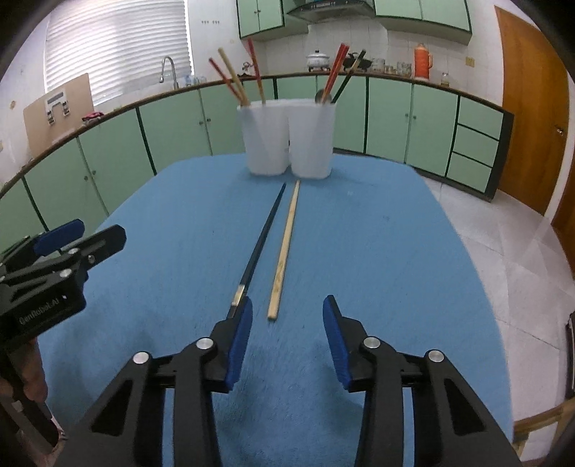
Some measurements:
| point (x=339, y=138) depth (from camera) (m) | 1.780 |
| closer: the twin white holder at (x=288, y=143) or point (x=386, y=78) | twin white holder at (x=288, y=143) |
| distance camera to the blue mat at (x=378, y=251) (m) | 0.209 |
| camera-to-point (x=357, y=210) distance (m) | 0.265 |
